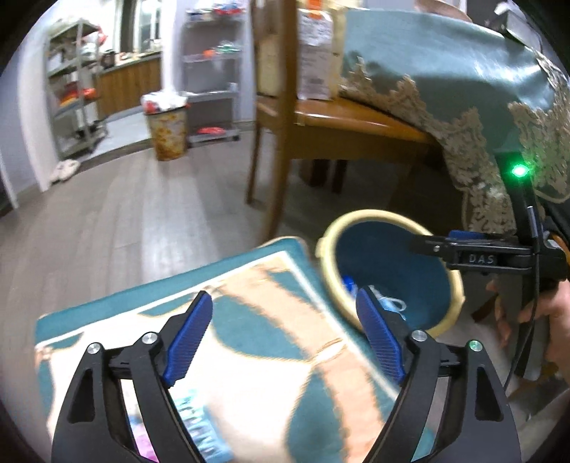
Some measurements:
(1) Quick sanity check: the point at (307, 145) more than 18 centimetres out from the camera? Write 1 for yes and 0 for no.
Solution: 1
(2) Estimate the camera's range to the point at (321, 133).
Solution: 35.6 centimetres
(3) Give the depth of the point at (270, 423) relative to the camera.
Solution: 17.0 centimetres
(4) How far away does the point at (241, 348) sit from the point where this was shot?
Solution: 23.3 centimetres
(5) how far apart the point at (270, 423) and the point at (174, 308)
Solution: 18.8 centimetres
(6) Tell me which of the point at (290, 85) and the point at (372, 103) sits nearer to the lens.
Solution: the point at (290, 85)
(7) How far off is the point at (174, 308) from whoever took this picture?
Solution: 25.4 centimetres
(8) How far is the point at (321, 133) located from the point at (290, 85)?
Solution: 10.7 centimetres
